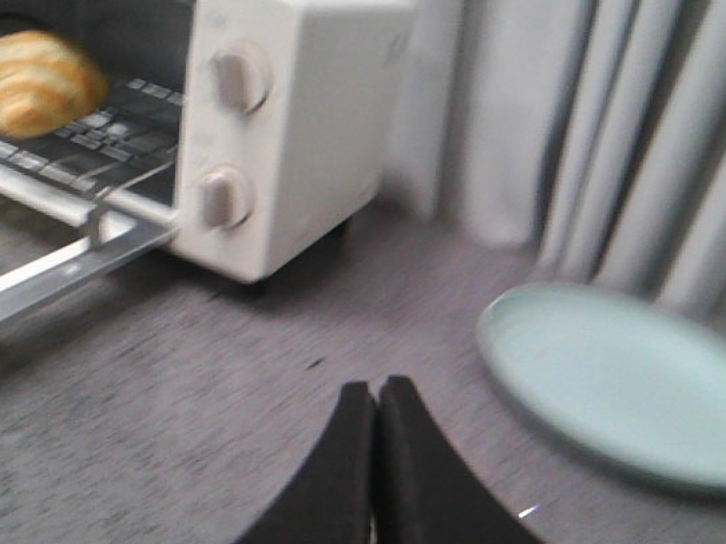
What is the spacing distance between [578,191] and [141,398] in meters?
0.44

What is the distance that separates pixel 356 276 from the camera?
1.716ft

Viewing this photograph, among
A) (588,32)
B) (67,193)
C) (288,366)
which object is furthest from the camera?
(588,32)

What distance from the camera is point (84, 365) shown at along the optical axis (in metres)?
0.36

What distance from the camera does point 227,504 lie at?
0.30 meters

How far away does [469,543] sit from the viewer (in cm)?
6.8

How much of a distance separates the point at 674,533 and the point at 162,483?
0.26m

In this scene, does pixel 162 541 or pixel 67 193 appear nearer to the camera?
pixel 162 541

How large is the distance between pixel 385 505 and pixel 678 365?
468 mm

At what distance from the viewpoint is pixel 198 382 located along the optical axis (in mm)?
365

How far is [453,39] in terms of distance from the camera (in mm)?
607

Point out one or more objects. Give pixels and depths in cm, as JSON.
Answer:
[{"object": "oven", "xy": [300, 119], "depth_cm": 38.8}]

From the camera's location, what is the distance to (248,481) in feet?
1.02

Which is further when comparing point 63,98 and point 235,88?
point 63,98

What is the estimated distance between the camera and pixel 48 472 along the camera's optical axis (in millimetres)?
293

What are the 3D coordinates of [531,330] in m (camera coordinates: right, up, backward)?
(0.127, -0.044, -0.492)

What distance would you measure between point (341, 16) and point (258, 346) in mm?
206

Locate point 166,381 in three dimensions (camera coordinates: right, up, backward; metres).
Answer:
(-0.106, -0.059, -0.361)
